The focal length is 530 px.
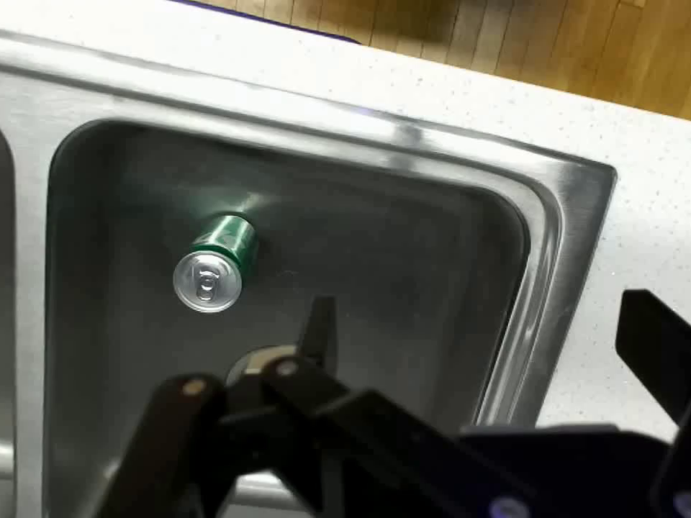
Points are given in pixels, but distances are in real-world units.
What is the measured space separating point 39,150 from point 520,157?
1.097ft

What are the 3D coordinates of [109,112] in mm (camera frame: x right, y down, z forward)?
(-155, -97, 359)

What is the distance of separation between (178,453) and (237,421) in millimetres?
22

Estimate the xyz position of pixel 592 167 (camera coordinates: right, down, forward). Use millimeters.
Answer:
(186, -69, 386)

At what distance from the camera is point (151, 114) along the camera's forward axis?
0.360 metres

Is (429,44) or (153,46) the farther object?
(429,44)

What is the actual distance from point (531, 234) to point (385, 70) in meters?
0.166

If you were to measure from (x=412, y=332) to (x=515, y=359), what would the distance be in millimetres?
150

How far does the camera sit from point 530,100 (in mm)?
374

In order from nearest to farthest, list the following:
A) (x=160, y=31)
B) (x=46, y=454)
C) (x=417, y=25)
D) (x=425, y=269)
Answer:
1. (x=160, y=31)
2. (x=46, y=454)
3. (x=425, y=269)
4. (x=417, y=25)

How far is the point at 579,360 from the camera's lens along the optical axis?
44.2 cm

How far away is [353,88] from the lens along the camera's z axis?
367 millimetres

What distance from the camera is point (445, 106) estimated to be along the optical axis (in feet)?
1.223

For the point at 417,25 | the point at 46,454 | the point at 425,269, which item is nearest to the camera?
the point at 46,454

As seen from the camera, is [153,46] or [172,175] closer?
[153,46]

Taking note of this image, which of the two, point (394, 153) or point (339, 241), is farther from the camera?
point (339, 241)

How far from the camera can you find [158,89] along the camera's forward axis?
34.9cm

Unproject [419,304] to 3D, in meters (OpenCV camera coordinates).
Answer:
(0.079, 0.048, 0.552)

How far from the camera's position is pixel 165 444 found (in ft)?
0.309

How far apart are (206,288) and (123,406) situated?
237mm

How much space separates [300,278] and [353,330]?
0.081m

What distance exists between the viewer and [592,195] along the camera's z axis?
0.389 meters

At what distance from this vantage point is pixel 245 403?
0.378ft
